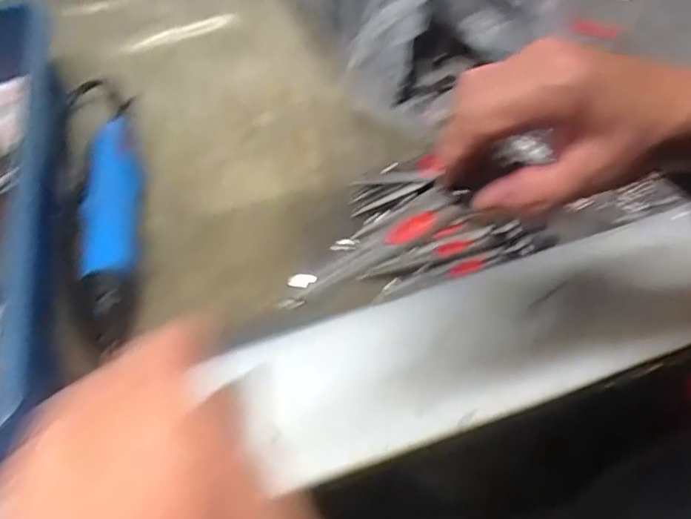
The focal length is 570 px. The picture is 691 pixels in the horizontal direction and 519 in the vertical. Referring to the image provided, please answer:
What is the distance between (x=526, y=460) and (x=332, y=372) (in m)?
0.120

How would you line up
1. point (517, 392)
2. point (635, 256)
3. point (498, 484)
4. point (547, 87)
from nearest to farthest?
point (547, 87) → point (498, 484) → point (517, 392) → point (635, 256)

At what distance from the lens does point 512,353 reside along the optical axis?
35.3 centimetres

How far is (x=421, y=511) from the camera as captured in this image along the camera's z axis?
1.013 feet

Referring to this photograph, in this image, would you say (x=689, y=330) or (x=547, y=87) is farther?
(x=689, y=330)

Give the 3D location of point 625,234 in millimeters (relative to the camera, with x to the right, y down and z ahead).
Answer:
(194, -17, 396)

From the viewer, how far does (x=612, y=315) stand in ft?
1.198

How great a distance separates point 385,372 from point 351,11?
329 millimetres

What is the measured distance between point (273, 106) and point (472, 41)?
0.196 m

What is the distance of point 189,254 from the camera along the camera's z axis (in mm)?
419

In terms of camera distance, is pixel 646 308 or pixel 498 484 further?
pixel 646 308

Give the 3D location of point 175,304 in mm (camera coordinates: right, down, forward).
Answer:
(-119, 31, 400)

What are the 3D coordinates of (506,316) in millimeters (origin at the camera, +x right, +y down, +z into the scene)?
(102, 36, 362)

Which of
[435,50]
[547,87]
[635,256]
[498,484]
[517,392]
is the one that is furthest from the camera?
[435,50]

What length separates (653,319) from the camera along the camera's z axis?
363mm

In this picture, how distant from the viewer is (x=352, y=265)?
0.230 m

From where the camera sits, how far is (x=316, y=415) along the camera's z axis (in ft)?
1.118

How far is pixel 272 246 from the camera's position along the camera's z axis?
1.422 ft

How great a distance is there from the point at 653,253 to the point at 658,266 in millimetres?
10

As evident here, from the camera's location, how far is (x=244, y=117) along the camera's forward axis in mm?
526

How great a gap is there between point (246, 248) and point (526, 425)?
22.9 cm

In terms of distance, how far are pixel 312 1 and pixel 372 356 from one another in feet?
1.289

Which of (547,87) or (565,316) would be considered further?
(565,316)
